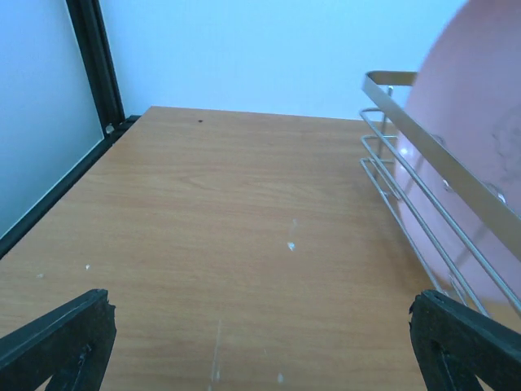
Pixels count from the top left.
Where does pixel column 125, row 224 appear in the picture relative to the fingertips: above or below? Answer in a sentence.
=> Pixel column 125, row 224 appears above the fingertips in the picture.
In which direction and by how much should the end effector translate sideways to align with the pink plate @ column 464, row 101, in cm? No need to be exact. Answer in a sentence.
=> The sideways correction needed to align the end effector with the pink plate @ column 464, row 101 is 15 centimetres to the right.
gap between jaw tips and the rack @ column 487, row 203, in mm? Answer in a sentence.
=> The gap from the gripper tips to the rack @ column 487, row 203 is around 120 millimetres.
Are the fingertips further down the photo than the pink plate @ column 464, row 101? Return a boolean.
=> True.
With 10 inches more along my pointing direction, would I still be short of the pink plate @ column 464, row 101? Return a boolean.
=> false
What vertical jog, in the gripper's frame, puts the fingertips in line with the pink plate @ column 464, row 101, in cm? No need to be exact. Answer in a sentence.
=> The gripper's vertical error to the pink plate @ column 464, row 101, expressed in its own frame, is 4 centimetres up.
